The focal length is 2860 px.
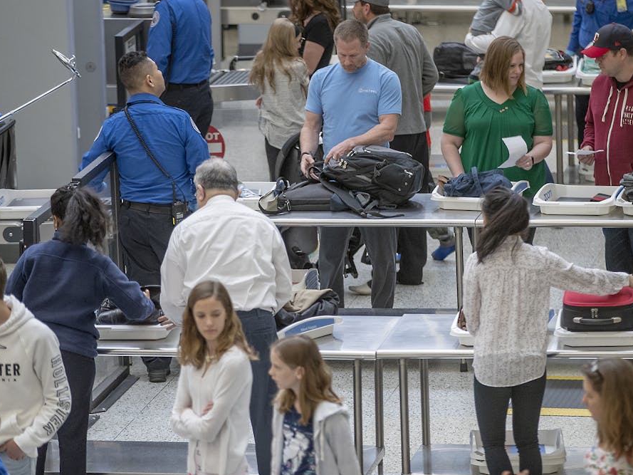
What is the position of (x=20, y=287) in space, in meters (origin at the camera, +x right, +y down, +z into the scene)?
(-1.26, 0.21, 12.14)

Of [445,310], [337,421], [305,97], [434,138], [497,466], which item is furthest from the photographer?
[434,138]

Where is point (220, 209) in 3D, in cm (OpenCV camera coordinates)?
(-39, -11, 1161)

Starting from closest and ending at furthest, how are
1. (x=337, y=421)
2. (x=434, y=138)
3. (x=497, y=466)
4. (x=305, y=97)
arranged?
(x=337, y=421)
(x=497, y=466)
(x=305, y=97)
(x=434, y=138)

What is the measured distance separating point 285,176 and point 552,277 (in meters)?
7.56

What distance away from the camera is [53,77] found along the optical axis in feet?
63.8

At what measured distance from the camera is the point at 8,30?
19.3 meters

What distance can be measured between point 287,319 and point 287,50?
5662 millimetres

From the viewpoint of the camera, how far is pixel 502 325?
11255mm

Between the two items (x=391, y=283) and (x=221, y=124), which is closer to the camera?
(x=391, y=283)

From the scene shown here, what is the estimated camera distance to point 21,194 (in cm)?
1623

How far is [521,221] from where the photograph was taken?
1113cm

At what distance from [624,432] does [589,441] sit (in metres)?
4.65

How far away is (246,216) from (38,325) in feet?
4.28

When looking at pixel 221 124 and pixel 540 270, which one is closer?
pixel 540 270

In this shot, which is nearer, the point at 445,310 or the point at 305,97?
the point at 445,310

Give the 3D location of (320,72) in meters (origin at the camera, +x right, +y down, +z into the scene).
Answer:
(0.02, -0.92, 15.96)

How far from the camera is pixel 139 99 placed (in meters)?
14.8

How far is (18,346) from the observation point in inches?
414

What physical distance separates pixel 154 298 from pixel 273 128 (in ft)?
17.7

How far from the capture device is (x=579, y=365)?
16.7m

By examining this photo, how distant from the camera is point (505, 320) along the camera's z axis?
36.9 feet

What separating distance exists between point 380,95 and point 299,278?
179 cm
